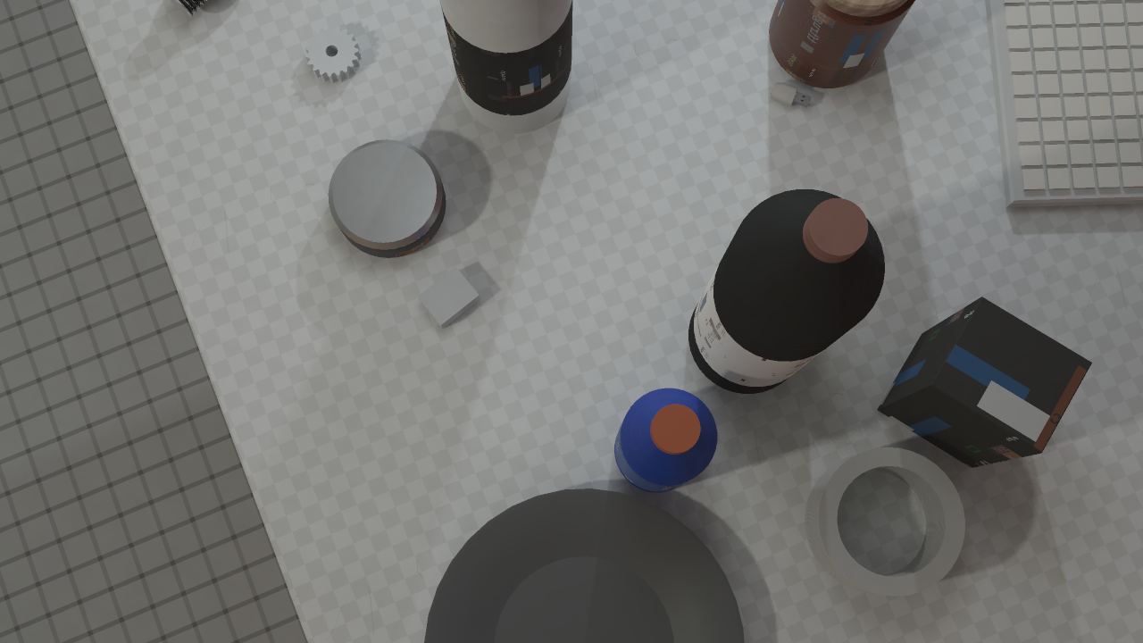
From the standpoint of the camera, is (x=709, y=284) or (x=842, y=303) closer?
(x=842, y=303)

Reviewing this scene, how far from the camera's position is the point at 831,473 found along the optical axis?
0.855 m

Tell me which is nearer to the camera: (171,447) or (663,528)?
(663,528)

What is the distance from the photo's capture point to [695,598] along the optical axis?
867 mm

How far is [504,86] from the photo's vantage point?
849 millimetres

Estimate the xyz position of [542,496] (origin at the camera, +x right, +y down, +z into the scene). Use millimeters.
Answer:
(-21, 125, 872)

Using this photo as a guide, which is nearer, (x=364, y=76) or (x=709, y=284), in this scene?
(x=709, y=284)

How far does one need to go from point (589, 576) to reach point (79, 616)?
115.6cm

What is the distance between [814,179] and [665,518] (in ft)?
0.943

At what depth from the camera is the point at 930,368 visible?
804mm

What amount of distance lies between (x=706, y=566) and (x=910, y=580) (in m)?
0.140

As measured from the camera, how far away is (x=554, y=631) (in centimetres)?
87.0

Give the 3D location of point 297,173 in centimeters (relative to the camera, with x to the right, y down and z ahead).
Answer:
(-21.1, -11.4, 93.8)

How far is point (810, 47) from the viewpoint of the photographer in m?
0.890

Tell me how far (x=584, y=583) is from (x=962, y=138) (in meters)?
0.450

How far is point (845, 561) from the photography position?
838 mm

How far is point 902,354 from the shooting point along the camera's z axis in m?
0.914
